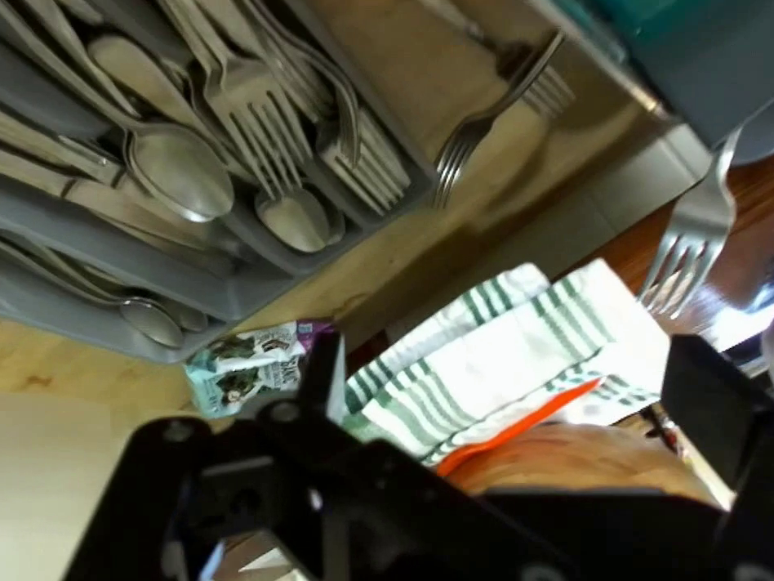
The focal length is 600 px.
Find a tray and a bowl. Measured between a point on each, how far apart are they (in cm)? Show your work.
Tray: at (246, 293), depth ≈ 44.8 cm
Bowl: at (589, 458), depth ≈ 43.5 cm
Difference in the image plane ≈ 27.9 cm
Depth difference = 44.8 - 43.5 = 1.3 cm
Straight-line distance = √(difference in the image plane² + depth difference²) = √(27.9² + 1.3²) = 27.9 cm
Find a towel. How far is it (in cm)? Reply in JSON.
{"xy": [499, 353], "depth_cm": 40.7}
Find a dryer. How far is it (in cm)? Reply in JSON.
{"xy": [719, 70], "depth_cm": 27.6}
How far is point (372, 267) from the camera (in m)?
0.538
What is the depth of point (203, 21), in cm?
27.9
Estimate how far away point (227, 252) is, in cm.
43.9
